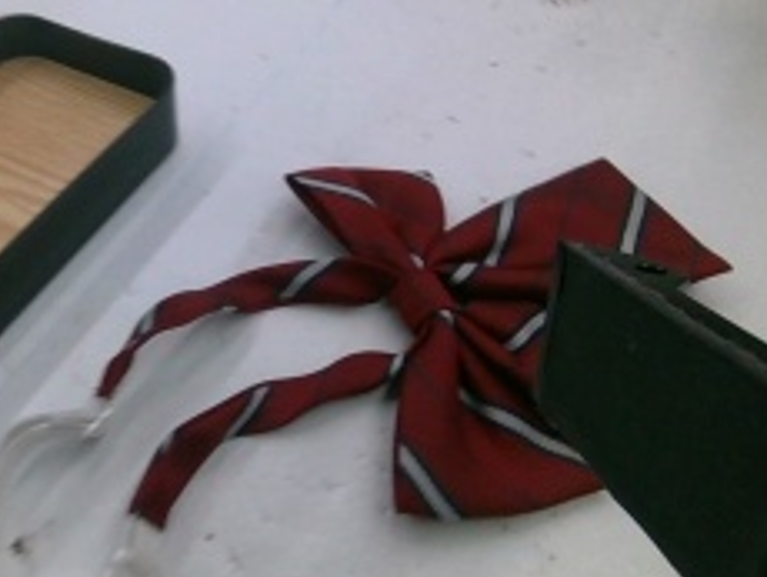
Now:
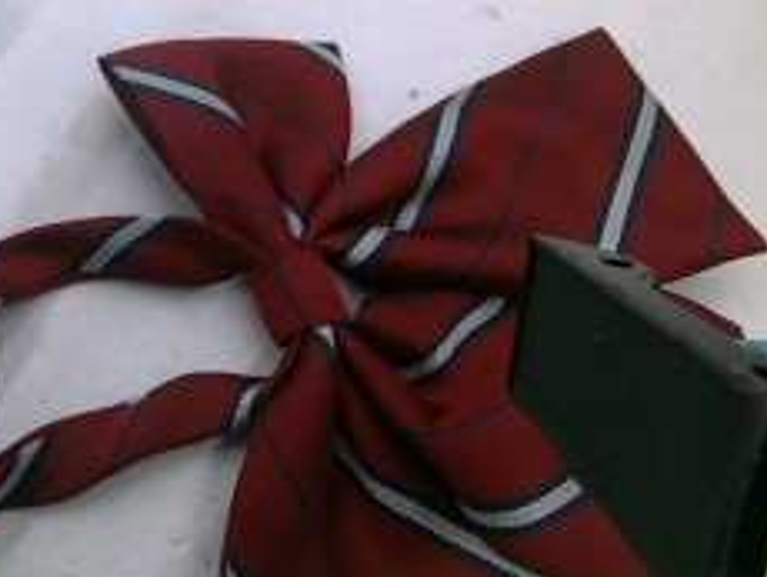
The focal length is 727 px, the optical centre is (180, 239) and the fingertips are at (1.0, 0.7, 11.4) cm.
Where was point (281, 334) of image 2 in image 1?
[416, 320]
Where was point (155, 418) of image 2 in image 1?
[337, 377]
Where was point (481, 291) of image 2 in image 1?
[543, 300]
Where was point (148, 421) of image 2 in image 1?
[333, 379]
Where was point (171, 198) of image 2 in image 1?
[337, 250]
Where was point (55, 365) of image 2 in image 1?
[267, 352]
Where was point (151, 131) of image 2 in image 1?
[322, 211]
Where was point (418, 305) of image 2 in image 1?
[504, 307]
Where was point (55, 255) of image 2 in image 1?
[265, 284]
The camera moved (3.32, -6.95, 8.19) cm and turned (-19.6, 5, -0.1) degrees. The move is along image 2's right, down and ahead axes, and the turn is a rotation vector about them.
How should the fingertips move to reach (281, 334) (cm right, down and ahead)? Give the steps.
Same point in image 1: (416, 320)
Lens distortion: small
Without the rotation = (416, 320) rotated by (19.6, -5, 0.1) degrees = (351, 69)
Parallax in y = 69 − 334 = -265 px
Pixels from centre = 69 − 239 = -170 px
Depth = (focal length × move down − pixels from centre × move ahead) ÷ parallax = (727 × (-6.95) − (-170) × 8.19) ÷ (-265) = (-5052.65 − (-1392.3)) ÷ (-265) = -3660.35 ÷ (-265) = 13.8 cm
Right of the camera = (x − centre x) × depth ÷ focal length = (281 − 180) × 13.8 ÷ 727 = 1.9 cm
Down from the camera = (y − centre y) × depth ÷ focal length = (334 − 239) × 13.8 ÷ 727 = 1.8 cm
Offset = (right, down, depth) − fingertips = (1.9, 1.8, 13.8) − (1.0, 0.7, 11.4) = (0.9, 1.1, 2.4) cm
Between the fingers? no
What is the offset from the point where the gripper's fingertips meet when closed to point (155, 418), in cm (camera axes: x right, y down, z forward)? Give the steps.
Same point in image 1: (337, 377)
Lens distortion: small
Without the rotation = (337, 377) rotated by (19.6, -5, 0.1) degrees = (270, 126)
Parallax in y = 126 − 418 = -292 px
Pixels from centre = 126 − 239 = -113 px
Depth = (focal length × move down − pixels from centre × move ahead) ÷ parallax = (727 × (-6.95) − (-113) × 8.19) ÷ (-292) = (-5052.65 − (-925.47)) ÷ (-292) = -4127.18 ÷ (-292) = 14.1 cm
Right of the camera = (x − centre x) × depth ÷ focal length = (155 − 180) × 14.1 ÷ 727 = -0.5 cm
Down from the camera = (y − centre y) × depth ÷ focal length = (418 − 239) × 14.1 ÷ 727 = 3.5 cm
Offset = (right, down, depth) − fingertips = (-0.5, 3.5, 14.1) − (1.0, 0.7, 11.4) = (-1.5, 2.8, 2.7) cm
Between the fingers? no
